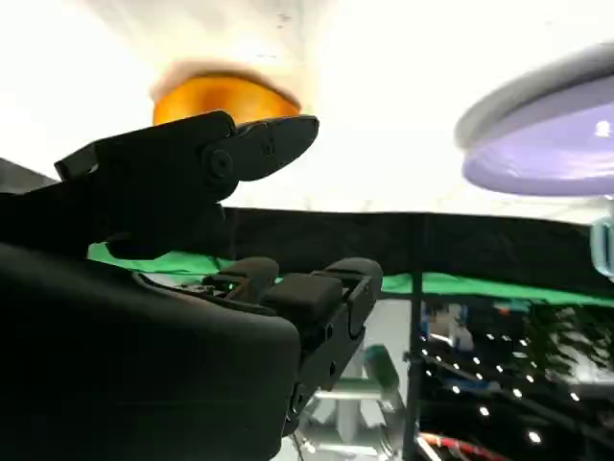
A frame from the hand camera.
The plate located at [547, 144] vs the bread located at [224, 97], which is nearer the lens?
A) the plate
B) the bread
B
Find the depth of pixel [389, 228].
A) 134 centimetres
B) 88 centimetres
B
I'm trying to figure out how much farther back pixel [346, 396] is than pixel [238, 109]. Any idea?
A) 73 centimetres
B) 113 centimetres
B
